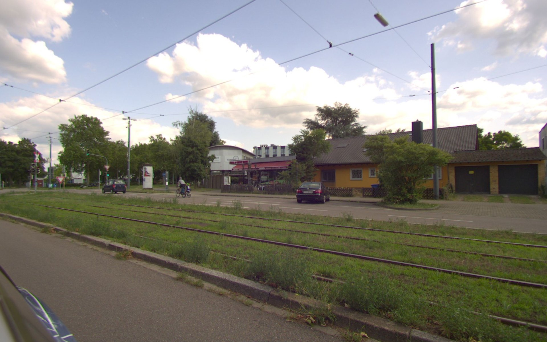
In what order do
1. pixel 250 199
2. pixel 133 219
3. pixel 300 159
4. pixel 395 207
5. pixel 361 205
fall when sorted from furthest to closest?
pixel 300 159 > pixel 250 199 > pixel 361 205 > pixel 395 207 > pixel 133 219

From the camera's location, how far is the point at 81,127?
71630 mm

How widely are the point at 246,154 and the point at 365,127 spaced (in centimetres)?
2965

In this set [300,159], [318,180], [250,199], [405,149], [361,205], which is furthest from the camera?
[318,180]

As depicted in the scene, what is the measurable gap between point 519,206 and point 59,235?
2131 centimetres

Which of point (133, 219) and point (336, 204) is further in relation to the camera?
point (336, 204)

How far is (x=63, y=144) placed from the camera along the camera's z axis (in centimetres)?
7029

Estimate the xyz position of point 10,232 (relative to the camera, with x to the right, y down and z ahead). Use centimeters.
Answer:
(-721, 168, 793)

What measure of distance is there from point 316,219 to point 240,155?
5888cm

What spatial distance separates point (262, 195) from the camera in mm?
30571

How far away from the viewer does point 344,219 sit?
965 centimetres

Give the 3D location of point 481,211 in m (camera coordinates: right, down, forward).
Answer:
(10.36, 1.99, 13.89)

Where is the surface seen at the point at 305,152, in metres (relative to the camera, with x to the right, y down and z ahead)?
(4.07, -1.89, 31.65)

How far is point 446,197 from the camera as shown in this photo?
2028 cm

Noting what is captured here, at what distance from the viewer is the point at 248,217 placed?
1099cm

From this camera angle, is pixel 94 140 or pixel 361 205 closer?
pixel 361 205

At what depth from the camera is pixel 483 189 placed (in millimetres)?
23005

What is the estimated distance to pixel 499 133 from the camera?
40.3 meters

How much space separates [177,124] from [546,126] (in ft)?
177

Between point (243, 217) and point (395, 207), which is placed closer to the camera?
point (243, 217)

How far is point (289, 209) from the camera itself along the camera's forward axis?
15.4 metres

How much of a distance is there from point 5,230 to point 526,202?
83.2 ft

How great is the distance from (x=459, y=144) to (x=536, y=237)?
25.5 meters
